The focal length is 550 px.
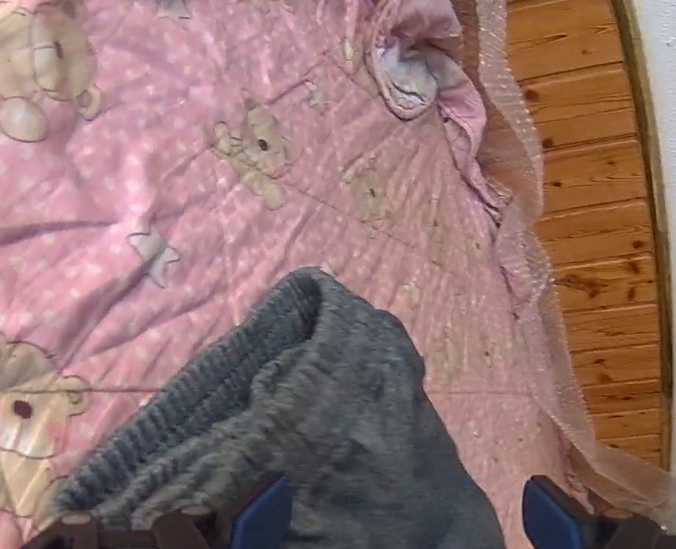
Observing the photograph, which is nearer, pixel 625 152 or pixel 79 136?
pixel 79 136

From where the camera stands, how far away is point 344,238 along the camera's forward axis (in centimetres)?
34.6

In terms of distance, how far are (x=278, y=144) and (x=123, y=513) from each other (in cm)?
21.1

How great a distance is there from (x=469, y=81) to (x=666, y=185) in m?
0.281

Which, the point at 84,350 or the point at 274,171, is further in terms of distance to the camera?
the point at 274,171

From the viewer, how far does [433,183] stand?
512 millimetres

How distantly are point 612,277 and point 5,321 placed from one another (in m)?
0.726

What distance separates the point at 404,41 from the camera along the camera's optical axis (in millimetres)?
438

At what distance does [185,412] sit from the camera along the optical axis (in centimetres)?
18.8

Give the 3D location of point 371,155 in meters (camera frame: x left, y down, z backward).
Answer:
(-0.024, -0.091, -0.405)

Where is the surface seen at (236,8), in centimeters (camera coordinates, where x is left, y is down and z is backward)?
(6.0, -15.2, -27.9)

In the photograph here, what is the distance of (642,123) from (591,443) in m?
0.546

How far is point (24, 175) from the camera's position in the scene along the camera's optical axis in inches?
6.23

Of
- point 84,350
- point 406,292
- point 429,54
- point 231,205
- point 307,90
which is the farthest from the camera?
point 429,54

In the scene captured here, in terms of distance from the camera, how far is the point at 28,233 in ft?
0.521

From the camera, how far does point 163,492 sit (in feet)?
0.507

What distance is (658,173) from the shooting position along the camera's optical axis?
56.8 cm

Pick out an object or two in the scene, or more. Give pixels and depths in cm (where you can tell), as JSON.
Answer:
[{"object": "pink quilt", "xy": [76, 194], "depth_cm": 17.7}, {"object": "grey knitted trousers", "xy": [331, 443]}]
